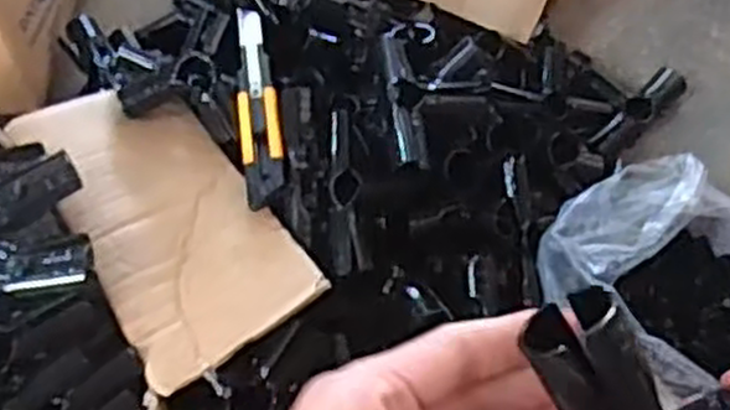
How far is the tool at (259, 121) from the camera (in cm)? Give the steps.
Edges: (245, 8), (268, 204)
Real span across the line of sight ≈ 16.3 cm
Apparent span = √((268 - 245)² + (204 - 8)²) = 197 px
Focal length ≈ 940 px
Distance from the camera = focal length · real span / apparent span = 940 · 16.3 / 197 = 77.8 cm
